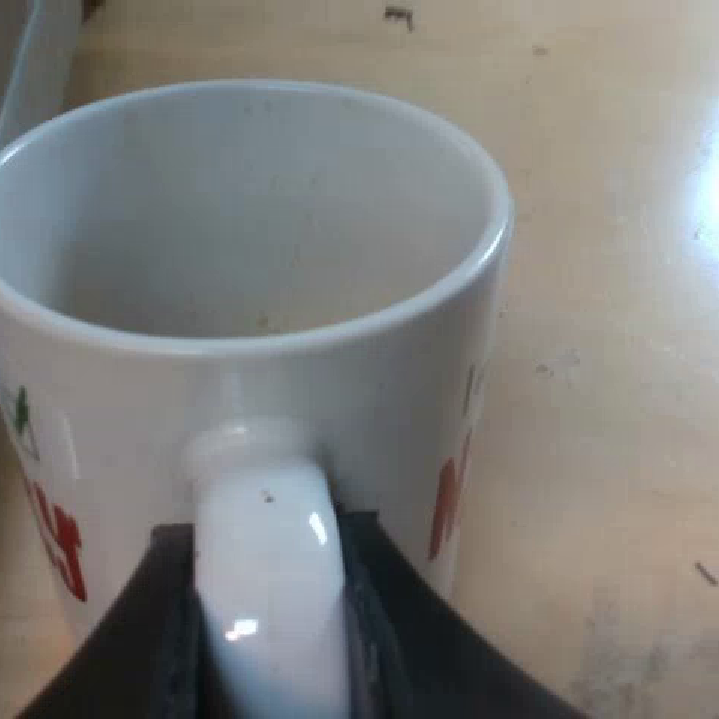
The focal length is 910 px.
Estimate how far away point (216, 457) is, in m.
0.111
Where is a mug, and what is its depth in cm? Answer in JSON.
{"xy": [235, 277], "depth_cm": 18.4}
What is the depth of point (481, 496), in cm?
23.7
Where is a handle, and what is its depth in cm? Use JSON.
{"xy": [268, 565], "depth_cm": 9.3}
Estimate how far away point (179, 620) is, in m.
0.084
